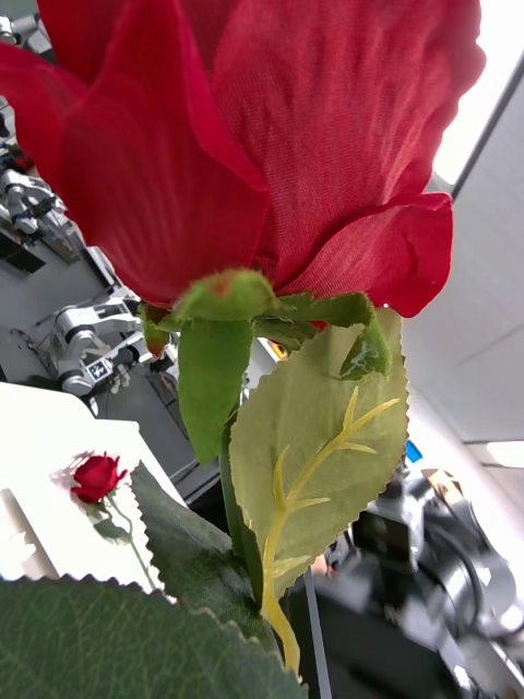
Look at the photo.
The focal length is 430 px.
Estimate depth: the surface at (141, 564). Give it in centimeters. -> About 70.5 cm from the camera.
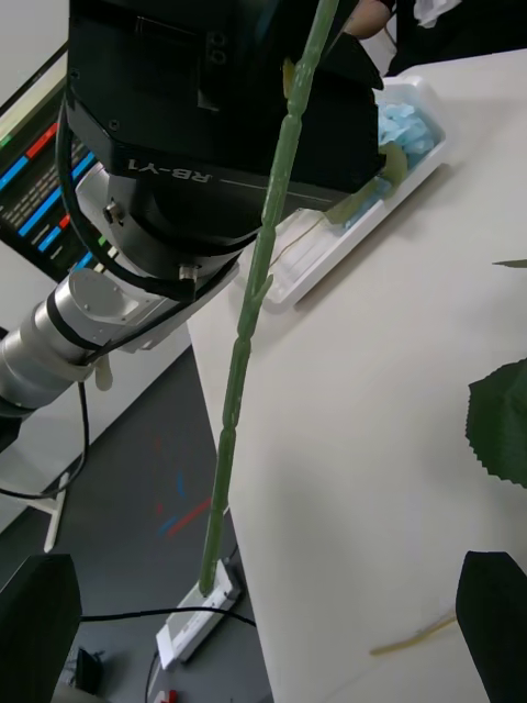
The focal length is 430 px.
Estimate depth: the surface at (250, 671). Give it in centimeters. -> About 121.0 cm from the camera.
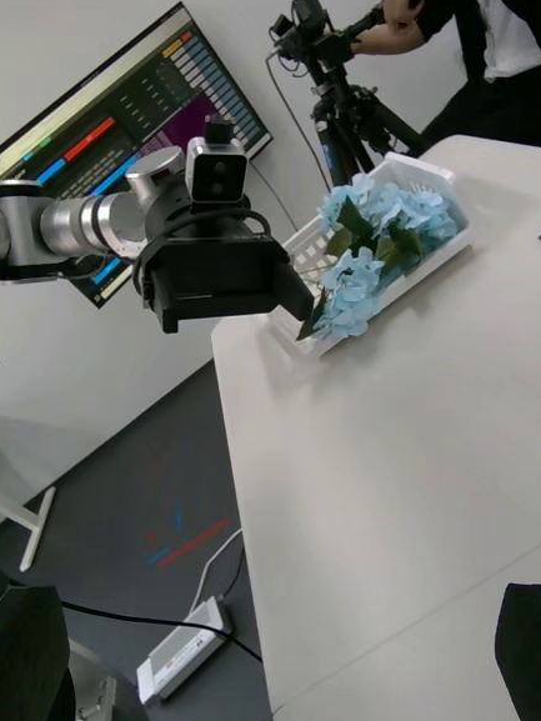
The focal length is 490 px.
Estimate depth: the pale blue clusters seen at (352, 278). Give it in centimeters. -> About 72.2 cm from the camera.
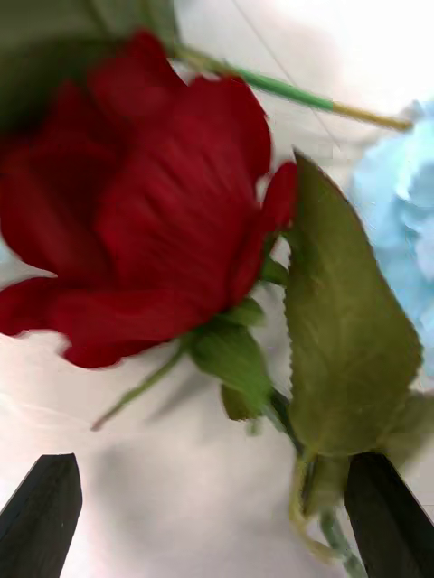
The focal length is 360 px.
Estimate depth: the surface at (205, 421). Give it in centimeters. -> About 12.4 cm from the camera.
